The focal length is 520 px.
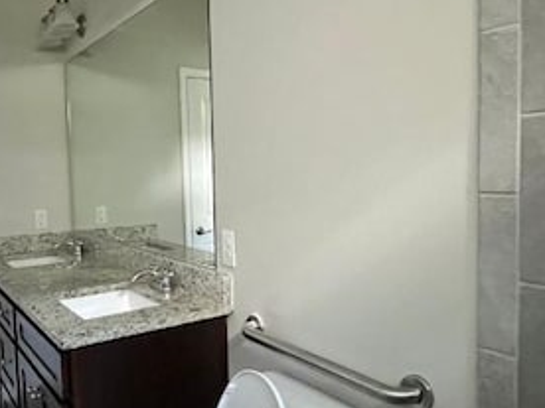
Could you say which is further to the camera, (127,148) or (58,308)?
(127,148)

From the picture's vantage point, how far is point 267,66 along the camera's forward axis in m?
1.58

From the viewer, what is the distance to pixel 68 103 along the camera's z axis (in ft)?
10.3

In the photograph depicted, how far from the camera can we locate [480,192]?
3.34ft

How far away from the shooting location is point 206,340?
1.77m

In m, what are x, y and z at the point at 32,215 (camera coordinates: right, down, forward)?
(-1.46, 0.07, 3.09)

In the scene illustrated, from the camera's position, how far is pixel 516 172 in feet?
3.13

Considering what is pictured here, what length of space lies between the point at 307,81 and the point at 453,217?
0.57 metres

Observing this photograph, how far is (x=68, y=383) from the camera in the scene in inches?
59.4

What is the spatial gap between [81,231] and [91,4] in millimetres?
1303

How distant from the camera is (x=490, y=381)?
3.34ft

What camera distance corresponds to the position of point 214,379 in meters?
1.79

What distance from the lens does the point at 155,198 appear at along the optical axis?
240cm

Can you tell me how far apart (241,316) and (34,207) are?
1.93 meters

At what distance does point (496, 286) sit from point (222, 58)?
1.18 metres

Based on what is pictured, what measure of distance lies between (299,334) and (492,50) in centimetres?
91

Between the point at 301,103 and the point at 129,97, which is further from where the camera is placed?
the point at 129,97

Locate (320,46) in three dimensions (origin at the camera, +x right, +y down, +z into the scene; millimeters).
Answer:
(122, -415, 1381)

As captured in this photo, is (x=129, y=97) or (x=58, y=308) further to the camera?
(x=129, y=97)

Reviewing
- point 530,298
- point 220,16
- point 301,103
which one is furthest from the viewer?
point 220,16

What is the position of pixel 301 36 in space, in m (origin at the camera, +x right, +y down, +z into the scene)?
(0.07, -0.46, 1.44)

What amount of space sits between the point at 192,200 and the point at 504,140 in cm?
134

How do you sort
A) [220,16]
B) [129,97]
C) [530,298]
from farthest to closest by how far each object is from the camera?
[129,97] > [220,16] > [530,298]
